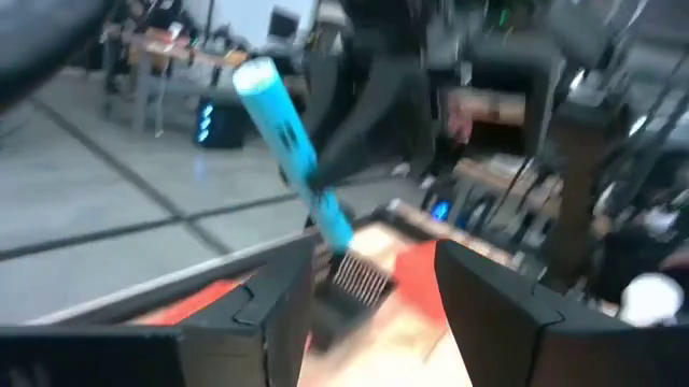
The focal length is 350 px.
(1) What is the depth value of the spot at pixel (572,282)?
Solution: 0.60 m
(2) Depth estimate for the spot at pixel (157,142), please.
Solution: 3.26 m
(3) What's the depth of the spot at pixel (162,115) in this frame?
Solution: 3.70 m
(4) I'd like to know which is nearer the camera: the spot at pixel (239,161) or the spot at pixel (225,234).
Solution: the spot at pixel (225,234)
